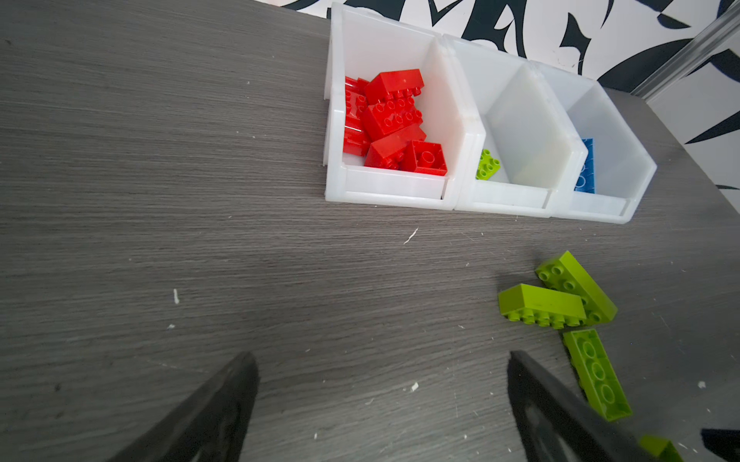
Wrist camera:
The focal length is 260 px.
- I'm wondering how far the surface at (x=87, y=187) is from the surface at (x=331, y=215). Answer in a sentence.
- In the real scene, the surface at (x=331, y=215) and the surface at (x=87, y=187) are separated by 178 mm, point to point.
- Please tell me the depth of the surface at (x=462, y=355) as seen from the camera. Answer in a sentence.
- Looking through the camera, the surface at (x=462, y=355) is about 211 mm away.
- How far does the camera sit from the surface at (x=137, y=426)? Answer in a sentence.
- The distance from the camera to the surface at (x=137, y=426) is 143 mm.
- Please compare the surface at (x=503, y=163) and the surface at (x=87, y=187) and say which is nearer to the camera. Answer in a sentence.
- Of the surface at (x=503, y=163) and the surface at (x=87, y=187), the lower depth value goes to the surface at (x=87, y=187).
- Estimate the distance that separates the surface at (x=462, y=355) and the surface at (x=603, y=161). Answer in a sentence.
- distance from the surface at (x=462, y=355) to the surface at (x=603, y=161) is roughly 308 mm
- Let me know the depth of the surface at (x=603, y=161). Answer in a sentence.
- Seen from the camera, the surface at (x=603, y=161) lies at a depth of 335 mm.
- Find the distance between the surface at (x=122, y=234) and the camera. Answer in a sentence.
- The distance from the camera to the surface at (x=122, y=234) comes out to 182 mm.
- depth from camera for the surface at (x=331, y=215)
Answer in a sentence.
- The depth of the surface at (x=331, y=215) is 236 mm.
